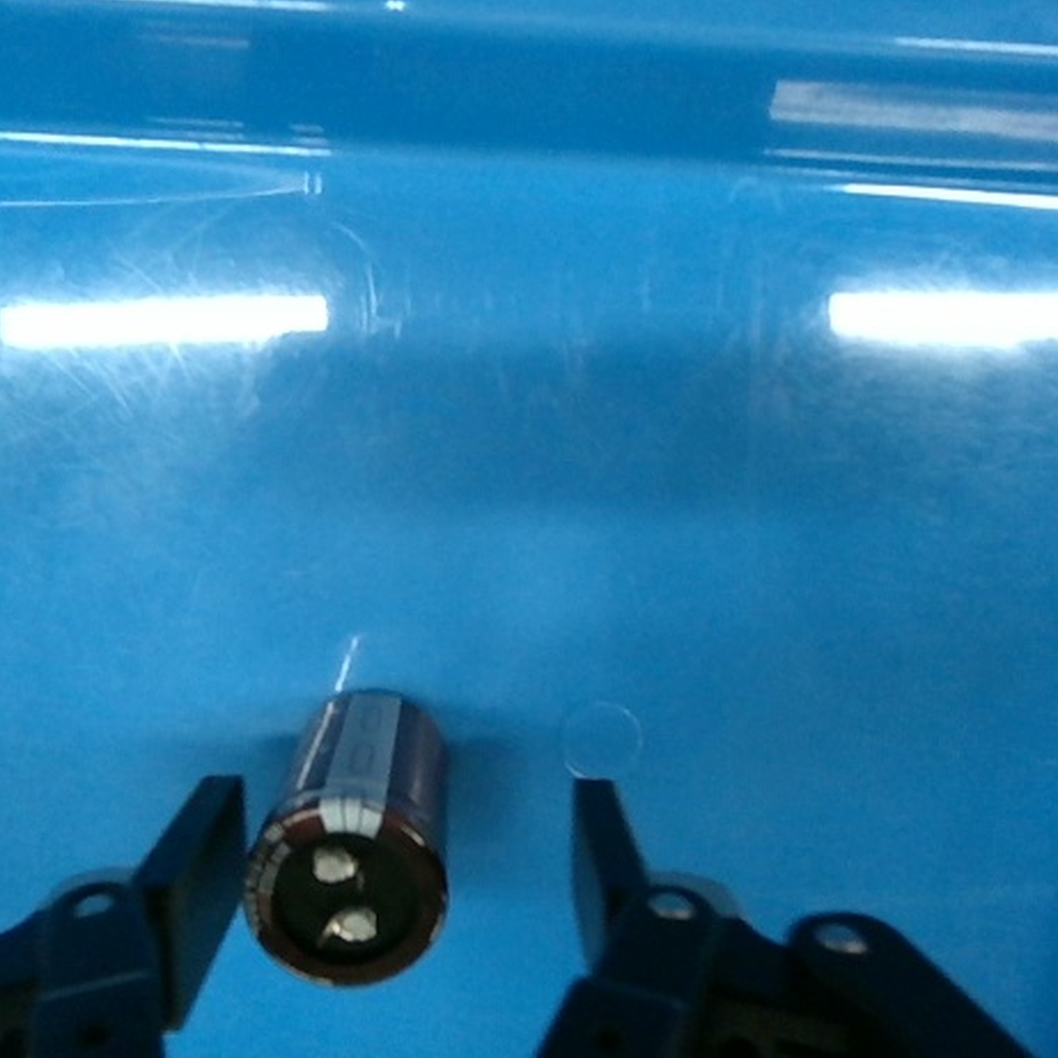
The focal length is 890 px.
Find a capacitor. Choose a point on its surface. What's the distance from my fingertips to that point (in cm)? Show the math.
Where the fingertips would meet: pixel (405, 853), depth: about 16.4 cm
Capacitor: pixel (347, 836), depth: about 12.7 cm
Forward = object depth - fingertip depth = 12.7 - 16.4 = -3.7 cm
Right of the fingertips: about -0.6 cm
Down from the fingertips: about -1.7 cm
Straight-line distance = sqrt(forward^2 + right^2 + down^2) = sqrt((-3.7)^2 + (-0.6)^2 + (-1.7)^2) = 4.1 cm
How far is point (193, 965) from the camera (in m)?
0.130
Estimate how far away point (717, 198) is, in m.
0.158
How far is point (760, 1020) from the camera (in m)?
0.102
